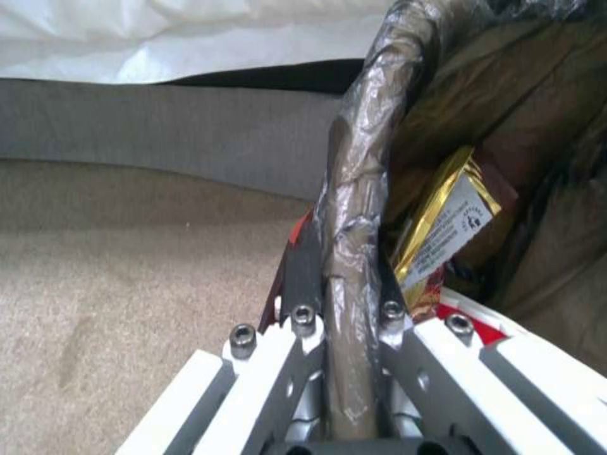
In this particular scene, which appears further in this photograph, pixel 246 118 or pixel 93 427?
pixel 246 118

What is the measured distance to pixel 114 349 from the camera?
407mm

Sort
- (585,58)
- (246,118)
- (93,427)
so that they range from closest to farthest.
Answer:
(585,58) → (93,427) → (246,118)

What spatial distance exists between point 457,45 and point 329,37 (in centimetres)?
19.8

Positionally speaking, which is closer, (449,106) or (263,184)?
(449,106)

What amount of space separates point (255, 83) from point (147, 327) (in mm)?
296

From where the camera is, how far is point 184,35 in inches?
11.43

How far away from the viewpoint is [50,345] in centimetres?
39.4

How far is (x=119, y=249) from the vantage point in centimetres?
47.9

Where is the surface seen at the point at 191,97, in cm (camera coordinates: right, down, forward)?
(-16.7, -15.1, 46.5)

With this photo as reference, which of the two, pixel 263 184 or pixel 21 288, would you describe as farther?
pixel 263 184

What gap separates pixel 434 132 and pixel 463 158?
2.9 cm

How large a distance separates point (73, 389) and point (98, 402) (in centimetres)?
3.4

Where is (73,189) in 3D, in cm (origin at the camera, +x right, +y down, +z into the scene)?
(-38.7, -5.2, 51.7)

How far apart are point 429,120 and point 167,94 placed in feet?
1.344

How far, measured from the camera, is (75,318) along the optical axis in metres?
0.415

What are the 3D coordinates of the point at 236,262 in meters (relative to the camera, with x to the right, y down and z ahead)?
(-0.107, 0.040, 0.505)

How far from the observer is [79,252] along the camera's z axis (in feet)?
1.521

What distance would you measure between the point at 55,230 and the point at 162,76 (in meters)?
0.314

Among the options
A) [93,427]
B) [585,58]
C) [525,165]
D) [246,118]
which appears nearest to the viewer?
[585,58]

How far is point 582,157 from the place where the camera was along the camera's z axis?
193 millimetres

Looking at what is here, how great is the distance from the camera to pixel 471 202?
0.201 metres

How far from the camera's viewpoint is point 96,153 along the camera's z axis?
0.531 m
